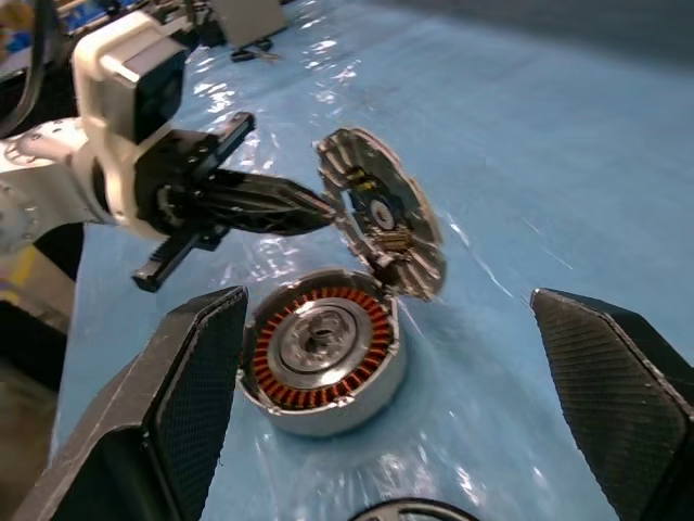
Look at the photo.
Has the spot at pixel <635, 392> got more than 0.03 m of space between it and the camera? yes
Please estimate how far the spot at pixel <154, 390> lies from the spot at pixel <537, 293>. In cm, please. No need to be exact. around 9 cm
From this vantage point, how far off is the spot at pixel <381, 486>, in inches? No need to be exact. around 8 in
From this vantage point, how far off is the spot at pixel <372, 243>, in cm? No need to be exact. around 22 cm
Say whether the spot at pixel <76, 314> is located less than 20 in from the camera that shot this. yes
